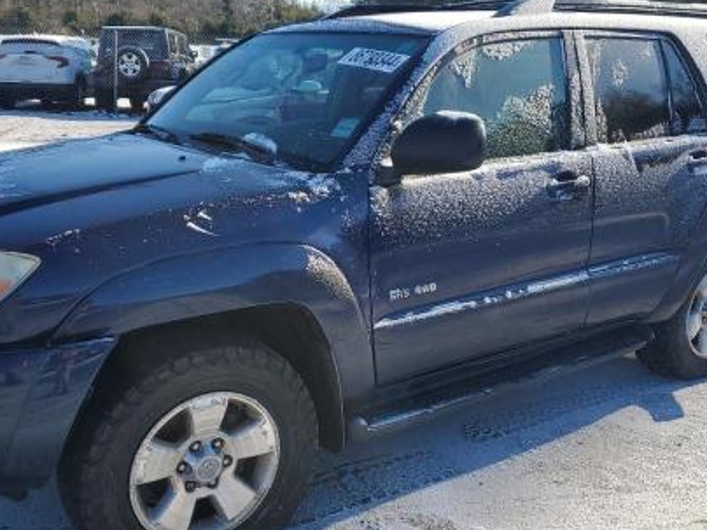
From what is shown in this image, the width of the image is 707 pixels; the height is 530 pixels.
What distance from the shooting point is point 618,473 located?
3.52 meters

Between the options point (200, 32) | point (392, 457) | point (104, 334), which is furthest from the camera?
point (200, 32)

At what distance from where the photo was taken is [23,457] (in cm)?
237

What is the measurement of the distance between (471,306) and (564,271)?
0.56 meters

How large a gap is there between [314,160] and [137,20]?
4885 cm

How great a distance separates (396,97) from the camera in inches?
122

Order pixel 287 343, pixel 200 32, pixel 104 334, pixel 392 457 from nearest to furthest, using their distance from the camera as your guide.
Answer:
pixel 104 334, pixel 287 343, pixel 392 457, pixel 200 32

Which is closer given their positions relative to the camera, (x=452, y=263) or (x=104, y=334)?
(x=104, y=334)

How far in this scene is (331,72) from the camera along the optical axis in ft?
11.3

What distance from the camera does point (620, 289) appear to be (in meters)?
3.82

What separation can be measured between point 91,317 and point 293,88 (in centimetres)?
152

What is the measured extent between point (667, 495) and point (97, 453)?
2202 millimetres

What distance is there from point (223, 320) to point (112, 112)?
15370 mm

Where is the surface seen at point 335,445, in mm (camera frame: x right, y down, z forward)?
(-66, 644, 3030)

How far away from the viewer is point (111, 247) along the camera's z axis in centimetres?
243

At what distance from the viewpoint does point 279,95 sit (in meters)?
3.52

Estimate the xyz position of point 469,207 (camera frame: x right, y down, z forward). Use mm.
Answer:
(424, -209, 3165)

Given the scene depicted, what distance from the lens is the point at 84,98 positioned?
1805 cm

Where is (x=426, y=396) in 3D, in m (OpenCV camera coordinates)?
(0.28, 0.50, 3.25)

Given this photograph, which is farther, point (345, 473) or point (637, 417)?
point (637, 417)

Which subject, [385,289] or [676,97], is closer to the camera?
[385,289]

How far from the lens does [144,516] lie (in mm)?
2596

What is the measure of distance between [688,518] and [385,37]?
2.18 metres
